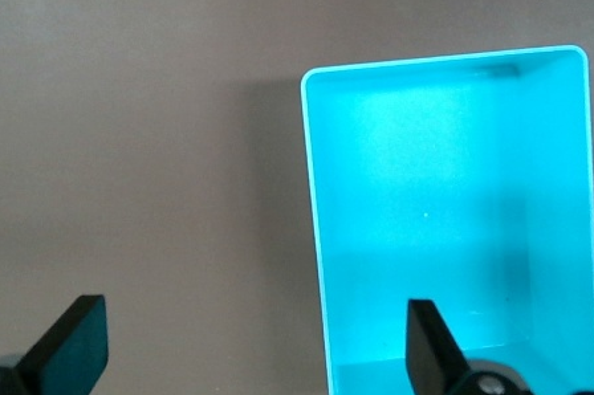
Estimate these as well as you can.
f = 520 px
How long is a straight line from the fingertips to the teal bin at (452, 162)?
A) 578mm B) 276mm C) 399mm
C)
